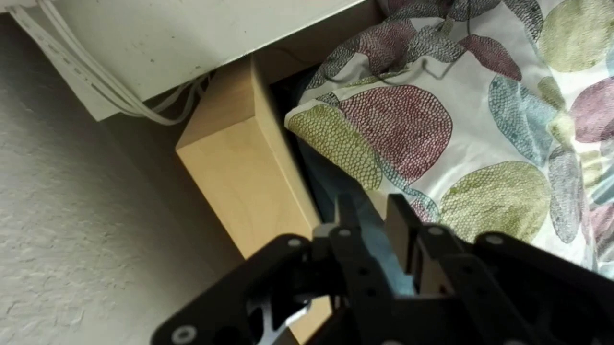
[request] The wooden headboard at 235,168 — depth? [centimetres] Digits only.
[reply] 20.7
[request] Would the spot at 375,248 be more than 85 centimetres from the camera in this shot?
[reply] No.
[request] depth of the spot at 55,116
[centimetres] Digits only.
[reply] 28.3
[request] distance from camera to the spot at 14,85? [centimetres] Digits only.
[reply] 25.5
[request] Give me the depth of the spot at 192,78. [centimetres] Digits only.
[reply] 26.5
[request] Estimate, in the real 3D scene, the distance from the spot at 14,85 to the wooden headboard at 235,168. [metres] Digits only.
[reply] 0.187
